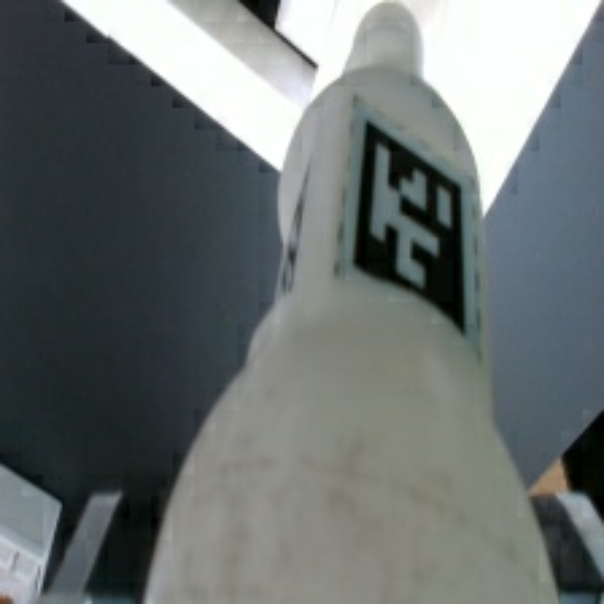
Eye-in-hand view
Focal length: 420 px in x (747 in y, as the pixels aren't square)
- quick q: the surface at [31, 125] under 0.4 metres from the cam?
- Yes
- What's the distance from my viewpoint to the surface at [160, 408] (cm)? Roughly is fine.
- Around 32 centimetres
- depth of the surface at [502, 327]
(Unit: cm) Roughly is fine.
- Around 27 centimetres
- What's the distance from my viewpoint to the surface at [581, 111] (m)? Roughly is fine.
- Around 0.21 metres
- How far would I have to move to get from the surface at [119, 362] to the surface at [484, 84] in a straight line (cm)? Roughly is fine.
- Around 26 centimetres
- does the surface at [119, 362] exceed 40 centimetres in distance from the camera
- No
